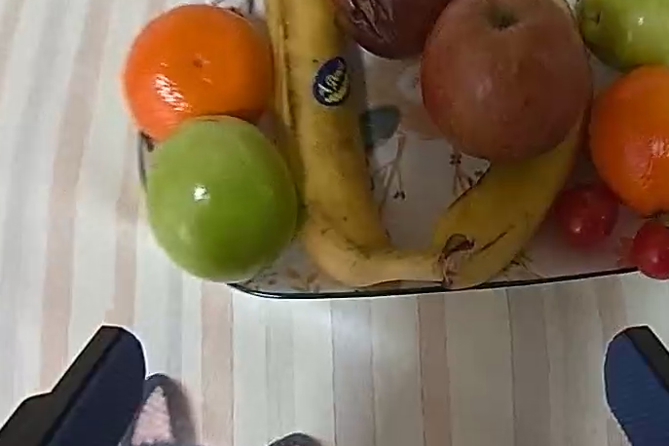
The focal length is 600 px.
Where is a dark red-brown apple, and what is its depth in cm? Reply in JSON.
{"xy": [504, 59], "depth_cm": 19.6}
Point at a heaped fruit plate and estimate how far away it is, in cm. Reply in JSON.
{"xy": [418, 173], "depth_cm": 26.9}
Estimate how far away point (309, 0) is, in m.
0.248
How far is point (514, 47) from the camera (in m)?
0.195
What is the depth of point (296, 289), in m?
0.230
